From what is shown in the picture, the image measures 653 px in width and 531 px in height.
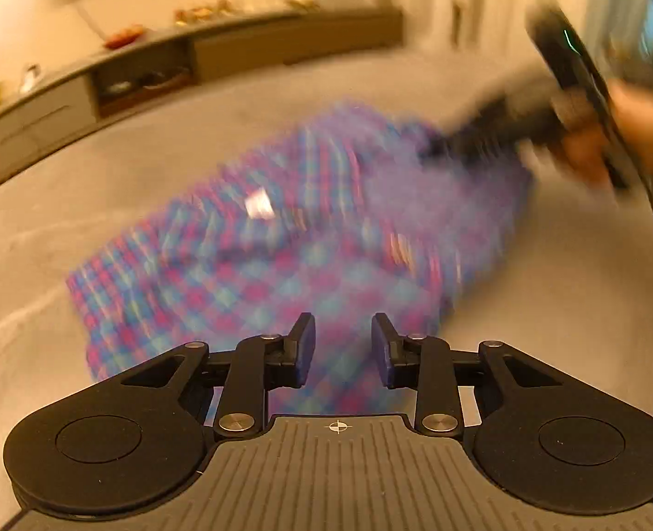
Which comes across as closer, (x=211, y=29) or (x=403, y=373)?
(x=403, y=373)

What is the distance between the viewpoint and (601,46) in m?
1.06

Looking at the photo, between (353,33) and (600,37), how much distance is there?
4.288ft

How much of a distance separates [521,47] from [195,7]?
5.681 feet

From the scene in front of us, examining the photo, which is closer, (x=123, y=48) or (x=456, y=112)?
(x=456, y=112)

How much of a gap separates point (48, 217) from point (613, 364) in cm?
61.1

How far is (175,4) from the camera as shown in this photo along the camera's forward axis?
4.011 feet

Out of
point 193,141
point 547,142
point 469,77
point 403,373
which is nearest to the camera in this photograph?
point 403,373

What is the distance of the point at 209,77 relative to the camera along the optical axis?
131.4cm

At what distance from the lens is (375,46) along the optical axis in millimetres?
1603

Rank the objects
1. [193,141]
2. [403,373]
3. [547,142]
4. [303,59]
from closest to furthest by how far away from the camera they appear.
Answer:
[403,373] < [547,142] < [193,141] < [303,59]

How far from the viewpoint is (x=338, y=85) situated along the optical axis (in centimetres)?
52.5

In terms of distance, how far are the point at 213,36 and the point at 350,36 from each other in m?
0.70

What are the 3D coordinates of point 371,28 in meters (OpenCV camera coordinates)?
(0.226, -1.233, 1.514)

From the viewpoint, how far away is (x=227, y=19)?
4.059 feet

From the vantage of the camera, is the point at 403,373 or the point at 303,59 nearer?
the point at 403,373

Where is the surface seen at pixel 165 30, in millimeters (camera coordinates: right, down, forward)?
(-772, -1086, 1230)

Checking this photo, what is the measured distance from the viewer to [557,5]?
1.08 meters

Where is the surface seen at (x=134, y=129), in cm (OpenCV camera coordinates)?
(-30.0, -20.7, 45.3)

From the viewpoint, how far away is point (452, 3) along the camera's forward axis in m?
1.47

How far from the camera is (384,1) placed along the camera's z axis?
5.326 ft

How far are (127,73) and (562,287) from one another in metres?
1.78

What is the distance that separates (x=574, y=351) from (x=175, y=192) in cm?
40.4
